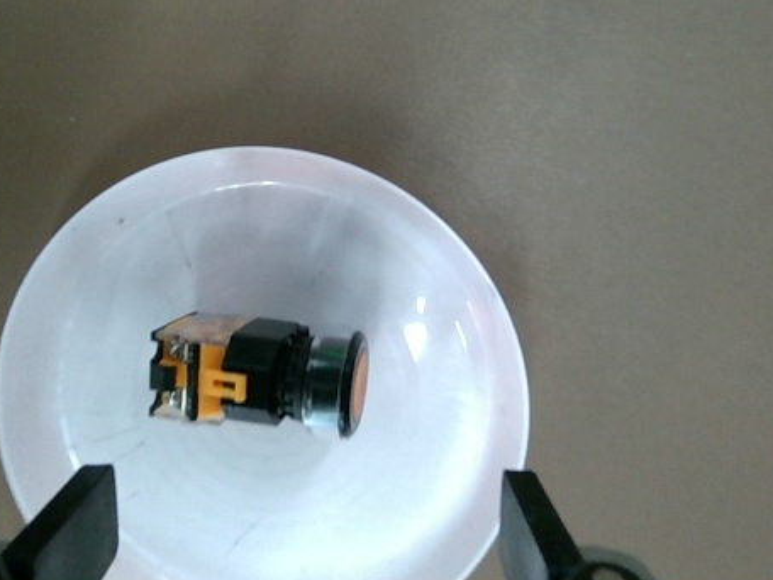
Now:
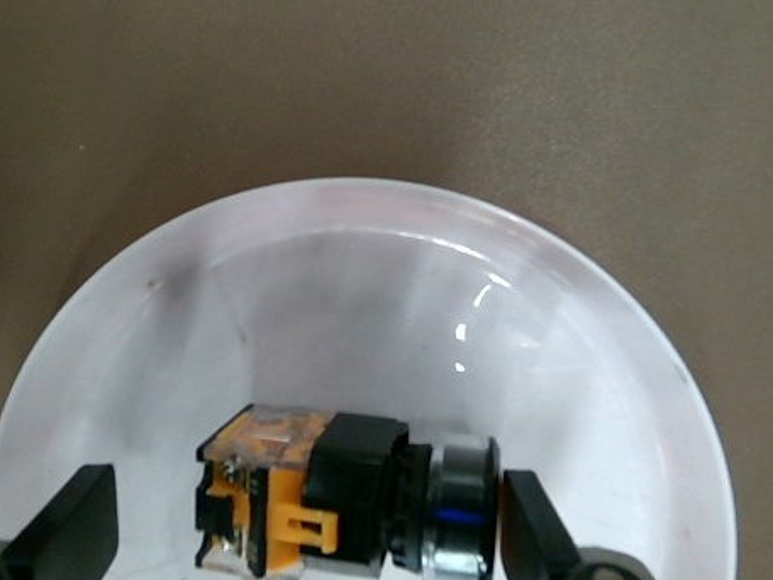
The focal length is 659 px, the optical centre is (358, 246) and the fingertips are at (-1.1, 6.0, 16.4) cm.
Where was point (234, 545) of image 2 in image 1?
[177, 400]
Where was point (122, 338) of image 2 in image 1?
[99, 261]
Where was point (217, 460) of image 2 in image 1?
[166, 340]
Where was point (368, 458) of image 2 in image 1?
[270, 341]
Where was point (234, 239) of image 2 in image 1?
[185, 189]
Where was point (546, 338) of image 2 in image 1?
[409, 268]
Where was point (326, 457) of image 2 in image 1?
[241, 340]
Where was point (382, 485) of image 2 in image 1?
[278, 359]
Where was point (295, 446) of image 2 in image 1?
[221, 333]
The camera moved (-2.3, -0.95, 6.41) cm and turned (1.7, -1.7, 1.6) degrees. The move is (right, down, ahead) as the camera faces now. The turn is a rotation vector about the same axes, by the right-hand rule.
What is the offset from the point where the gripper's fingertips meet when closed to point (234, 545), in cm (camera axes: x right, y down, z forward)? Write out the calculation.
Match in image 1: (177, 400)
Lens distortion: small
With the camera's turn undone = (177, 400) rotated by (-1.7, 1.7, -1.6) degrees = (201, 424)
Parallax in y = 424 - 545 = -121 px
Pixels from centre = 424 - 246 = 178 px
Depth = (focal length * move down - pixels from centre * move ahead) / parallax = (659 * (-0.95) - 178 * 6.41) / (-121) = (-626.05 - 1140.98) / (-121) = -1767.03 / (-121) = 14.6 cm
Right of the camera = (x - centre x) * depth / focal length = (234 - 358) * 14.6 / 659 = -2.7 cm
Down from the camera = (y - centre y) * depth / focal length = (545 - 246) * 14.6 / 659 = 6.6 cm
Offset = (right, down, depth) - fingertips = (-2.7, 6.6, 14.6) - (-1.1, 6.0, 16.4) = (-1.6, 0.6, -1.8) cm
Between the fingers? yes
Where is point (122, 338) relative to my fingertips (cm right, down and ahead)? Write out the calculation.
Match in image 1: (99, 261)
Lens distortion: small
With the camera's turn undone = (99, 261) rotated by (-1.7, 1.7, -1.6) degrees = (122, 287)
Parallax in y = 287 - 338 = -51 px
Pixels from centre = 287 - 246 = 41 px
Depth = (focal length * move down - pixels from centre * move ahead) / parallax = (659 * (-0.95) - 41 * 6.41) / (-51) = (-626.05 - 262.81) / (-51) = -888.86 / (-51) = 17.4 cm
Right of the camera = (x - centre x) * depth / focal length = (122 - 358) * 17.4 / 659 = -6.2 cm
Down from the camera = (y - centre y) * depth / focal length = (338 - 246) * 17.4 / 659 = 2.4 cm
Offset = (right, down, depth) - fingertips = (-6.2, 2.4, 17.4) - (-1.1, 6.0, 16.4) = (-5.1, -3.6, 1.0) cm
Between the fingers? no
